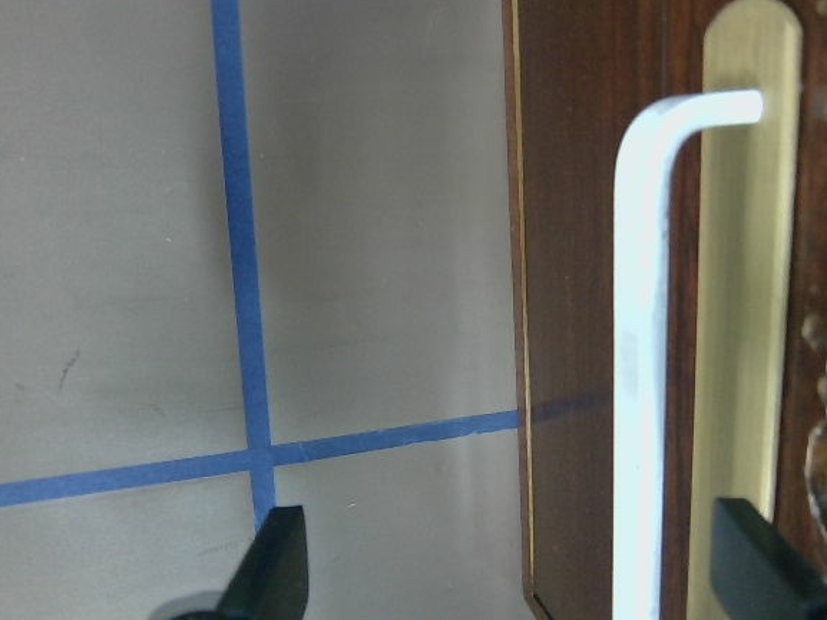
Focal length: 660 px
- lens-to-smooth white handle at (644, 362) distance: 16.2 cm
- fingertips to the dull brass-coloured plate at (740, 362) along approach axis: 1.6 cm
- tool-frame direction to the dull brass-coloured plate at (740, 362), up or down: Up
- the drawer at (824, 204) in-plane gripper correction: Right 6.9 cm and up 7.5 cm
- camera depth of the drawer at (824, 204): 14.5 cm
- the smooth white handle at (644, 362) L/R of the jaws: Right
